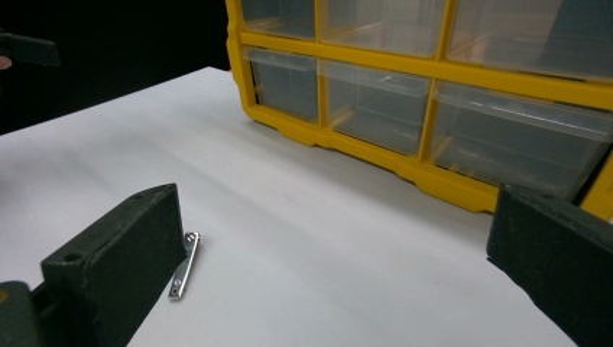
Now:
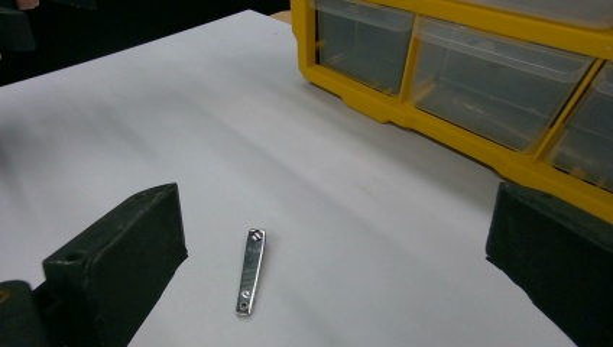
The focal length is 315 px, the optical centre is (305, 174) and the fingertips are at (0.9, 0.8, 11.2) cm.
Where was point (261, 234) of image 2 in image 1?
[195, 235]
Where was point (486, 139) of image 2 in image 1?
[386, 149]
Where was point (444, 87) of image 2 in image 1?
[360, 114]
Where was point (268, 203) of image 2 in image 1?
[206, 214]
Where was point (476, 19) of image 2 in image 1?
[355, 57]
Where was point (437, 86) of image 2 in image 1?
[354, 113]
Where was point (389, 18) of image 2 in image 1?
[299, 61]
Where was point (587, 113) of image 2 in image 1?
[453, 121]
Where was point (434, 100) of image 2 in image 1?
[349, 124]
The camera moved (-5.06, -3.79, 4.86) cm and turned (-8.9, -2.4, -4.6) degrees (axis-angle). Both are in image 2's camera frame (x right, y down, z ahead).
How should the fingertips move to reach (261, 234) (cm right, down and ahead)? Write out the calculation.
Match in image 1: (195, 235)
Lens distortion: small
With the camera's turn undone = (195, 235) rotated by (8.9, 2.4, 4.6) degrees = (209, 177)
Disparity in y = 177 - 234 = -57 px
Pixels from centre = 177 - 174 = 3 px
Depth = (focal length * move down - pixels from centre * move ahead) / disparity = (315 * (-3.79) - 3 * 4.86) / (-57) = (-1193.85 - 14.58) / (-57) = -1208.43 / (-57) = 21.2 cm
Right of the camera = (x - centre x) * depth / focal length = (261 - 305) * 21.2 / 315 = -3.0 cm
Down from the camera = (y - centre y) * depth / focal length = (234 - 174) * 21.2 / 315 = 4.0 cm
Offset = (right, down, depth) - fingertips = (-3.0, 4.0, 21.2) - (0.9, 0.8, 11.2) = (-3.9, 3.2, 10.0) cm
Would the fingertips close on that exact spot? no
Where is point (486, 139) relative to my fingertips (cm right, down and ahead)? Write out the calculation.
Match in image 1: (386, 149)
Lens distortion: small
With the camera's turn undone = (386, 149) rotated by (8.9, 2.4, 4.6) degrees = (406, 106)
Disparity in x = 406 - 486 = -80 px
Pixels from centre = 406 - 305 = 101 px
Depth = (focal length * move right - pixels from centre * move ahead) / disparity = (315 * (-5.06) - 101 * 4.86) / (-80) = (-1593.9 - 490.86) / (-80) = -2084.76 / (-80) = 26.1 cm
Right of the camera ~ 15.2 cm
Down from the camera ~ -2.9 cm
Offset = (right, down, depth) - fingertips = (15.2, -2.9, 26.1) - (0.9, 0.8, 11.2) = (14.3, -3.7, 14.9) cm
Would the fingertips close on that exact spot? no
